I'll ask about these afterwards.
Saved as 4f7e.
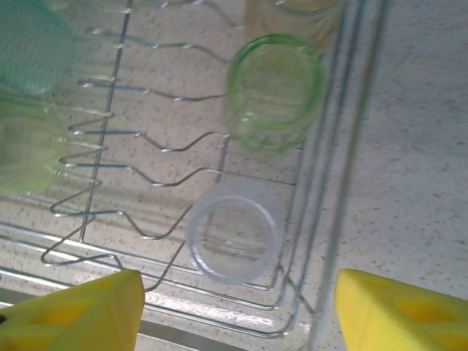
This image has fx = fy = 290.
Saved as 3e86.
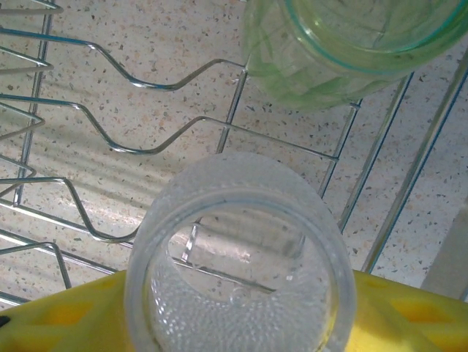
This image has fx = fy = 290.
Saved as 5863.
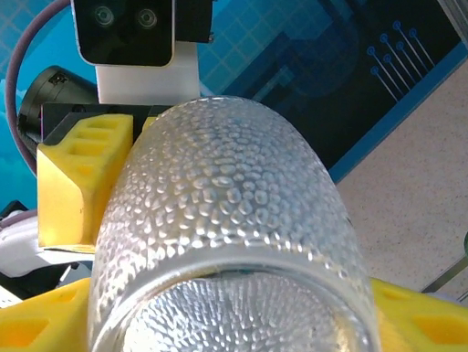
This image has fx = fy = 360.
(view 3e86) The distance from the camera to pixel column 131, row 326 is 7.5 centimetres.
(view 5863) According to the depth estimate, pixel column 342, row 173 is 78.1 centimetres from the camera.
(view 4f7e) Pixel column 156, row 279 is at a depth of 27.1 centimetres.
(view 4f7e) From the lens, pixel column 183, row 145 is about 27.0 centimetres away.
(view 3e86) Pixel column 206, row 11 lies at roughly 16.9 centimetres from the camera.
